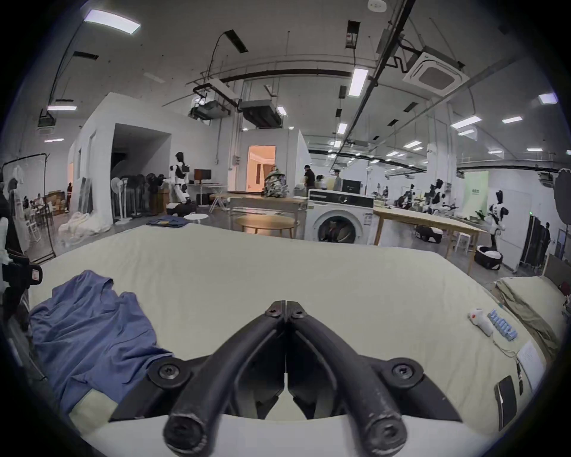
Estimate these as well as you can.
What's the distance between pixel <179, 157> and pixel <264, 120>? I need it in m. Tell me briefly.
Just about 3.40 m.
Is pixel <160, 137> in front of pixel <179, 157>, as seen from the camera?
no
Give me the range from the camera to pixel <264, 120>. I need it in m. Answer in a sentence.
It's about 5.14 m away.
